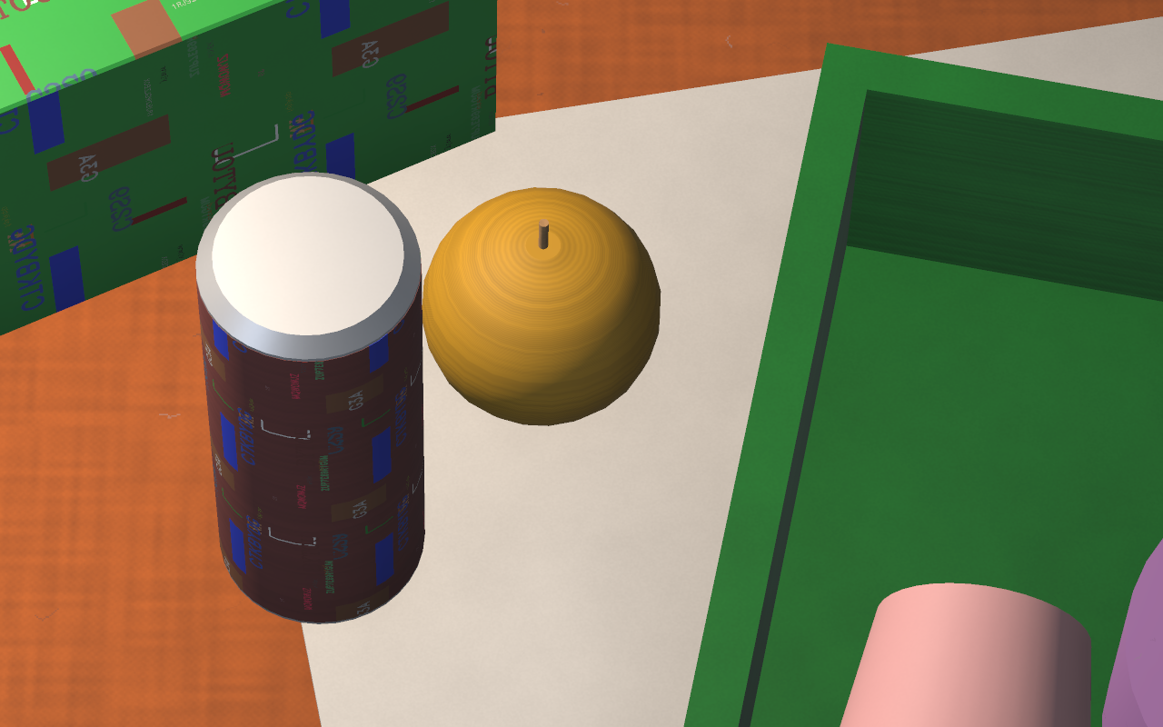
How far into the scene is the spot at (1074, 611), counting from the camera (cm)?
=> Approximately 115.0cm.
What distance is the spot at (334, 175) from the camera at (cm)?
=> Roughly 106.2cm from the viewpoint.
Tell me how far into the scene the can @ (314, 393) sits, measured from the camera. Use cm.
=> Maybe 104.8cm.
Camera distance of the spot at (216, 381) (cm)?
=> 106.6cm, roughly.
